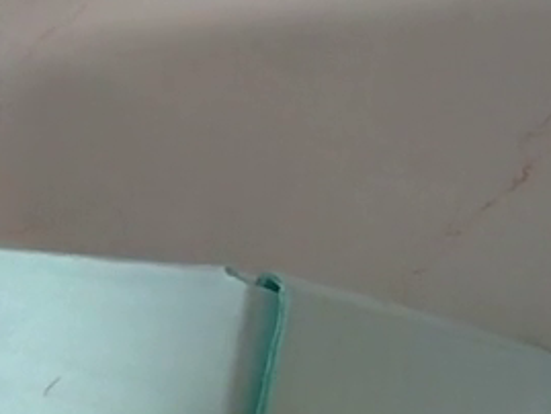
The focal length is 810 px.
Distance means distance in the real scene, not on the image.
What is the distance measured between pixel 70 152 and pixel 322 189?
10.3cm

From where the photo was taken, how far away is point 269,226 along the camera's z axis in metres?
0.215

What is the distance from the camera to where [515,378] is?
5.81 inches

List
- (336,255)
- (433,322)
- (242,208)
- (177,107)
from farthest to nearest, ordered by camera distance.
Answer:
1. (177,107)
2. (242,208)
3. (336,255)
4. (433,322)

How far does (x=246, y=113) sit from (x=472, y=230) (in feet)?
0.247

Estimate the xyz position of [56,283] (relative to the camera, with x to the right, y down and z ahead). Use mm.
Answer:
(-30, 10, 107)

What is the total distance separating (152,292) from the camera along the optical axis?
9.7 cm

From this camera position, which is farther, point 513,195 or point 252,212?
point 252,212

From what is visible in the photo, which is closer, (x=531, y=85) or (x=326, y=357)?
(x=326, y=357)

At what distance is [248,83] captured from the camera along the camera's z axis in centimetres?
22.9

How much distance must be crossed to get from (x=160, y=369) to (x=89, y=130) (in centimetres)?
18.5

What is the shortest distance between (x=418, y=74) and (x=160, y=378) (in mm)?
127

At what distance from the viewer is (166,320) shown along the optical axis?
9.4 cm

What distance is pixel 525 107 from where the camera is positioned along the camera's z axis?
18.2 centimetres

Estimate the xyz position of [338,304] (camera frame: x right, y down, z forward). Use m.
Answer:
(0.008, 0.012, 0.100)

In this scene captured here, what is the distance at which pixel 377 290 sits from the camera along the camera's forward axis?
193 millimetres

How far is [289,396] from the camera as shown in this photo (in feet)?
0.302

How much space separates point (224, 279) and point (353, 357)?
0.075ft

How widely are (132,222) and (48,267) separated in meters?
0.137

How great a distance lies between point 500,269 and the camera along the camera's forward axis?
17.7 centimetres

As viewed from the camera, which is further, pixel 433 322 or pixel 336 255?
pixel 336 255

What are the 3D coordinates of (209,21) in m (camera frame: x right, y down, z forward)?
(-0.020, -0.055, 0.243)

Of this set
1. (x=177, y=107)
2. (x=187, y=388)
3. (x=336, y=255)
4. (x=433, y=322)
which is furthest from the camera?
(x=177, y=107)
